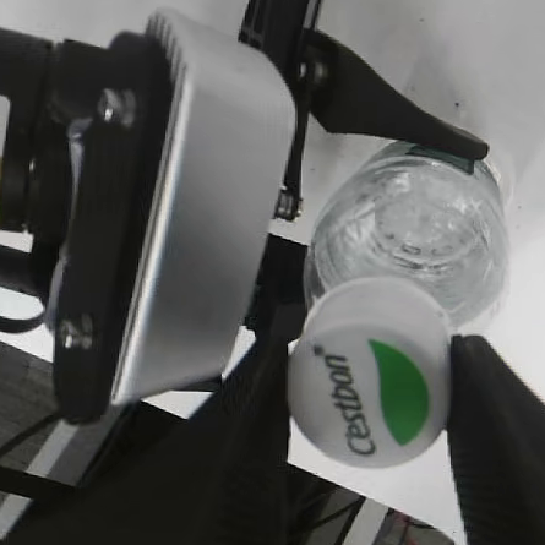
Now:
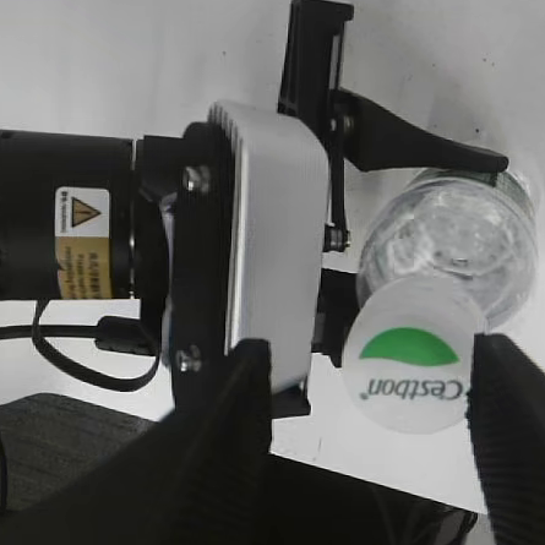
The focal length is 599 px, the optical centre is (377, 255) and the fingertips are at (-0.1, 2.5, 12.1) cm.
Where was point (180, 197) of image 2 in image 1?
[94, 126]
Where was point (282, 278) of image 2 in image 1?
[215, 253]
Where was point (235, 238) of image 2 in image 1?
[160, 192]
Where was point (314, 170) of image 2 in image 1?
[276, 124]
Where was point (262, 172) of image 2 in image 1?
[208, 113]
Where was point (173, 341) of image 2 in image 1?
[61, 303]
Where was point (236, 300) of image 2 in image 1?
[151, 273]
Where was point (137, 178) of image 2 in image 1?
[48, 90]
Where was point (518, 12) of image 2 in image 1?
out of view
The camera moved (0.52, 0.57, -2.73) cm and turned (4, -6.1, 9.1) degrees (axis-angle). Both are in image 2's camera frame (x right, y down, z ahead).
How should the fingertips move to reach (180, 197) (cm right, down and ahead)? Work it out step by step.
In image 1: (94, 126)
Lens distortion: small, but the shift is too small to rely on once the turn is undone
Depth by eye ~ 14.2 cm
Right of the camera = (x - centre x) * depth / focal length = (180 - 377) * 14.2 / 599 = -4.7 cm
Down from the camera = (y - centre y) * depth / focal length = (197 - 255) * 14.2 / 599 = -1.4 cm
Offset = (right, down, depth) - fingertips = (-4.7, -1.4, 14.2) - (-0.1, 2.5, 12.1) = (-4.6, -3.9, 2.1) cm
If I closed now, would that point be between the fingertips? no
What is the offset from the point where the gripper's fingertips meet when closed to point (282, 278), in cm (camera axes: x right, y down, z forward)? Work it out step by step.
In image 1: (215, 253)
Lens distortion: small
Without the rotation = (215, 253) rotated by (-4, 6.1, -9.1) degrees = (286, 315)
Parallax in y = 315 - 278 = 37 px
Pixels from centre = 315 - 255 = 60 px
Depth = (focal length * move down - pixels from centre * move ahead) / parallax = (599 * 0.57 - 60 * (-2.73)) / 37 = (341.43 - (-163.8)) / 37 = 505.23 / 37 = 13.7 cm
Right of the camera = (x - centre x) * depth / focal length = (282 - 377) * 13.7 / 599 = -2.2 cm
Down from the camera = (y - centre y) * depth / focal length = (278 - 255) * 13.7 / 599 = 0.5 cm
Offset = (right, down, depth) - fingertips = (-2.2, 0.5, 13.7) - (-0.1, 2.5, 12.1) = (-2.1, -2.0, 1.6) cm
If I closed now, would that point be between the fingertips? no
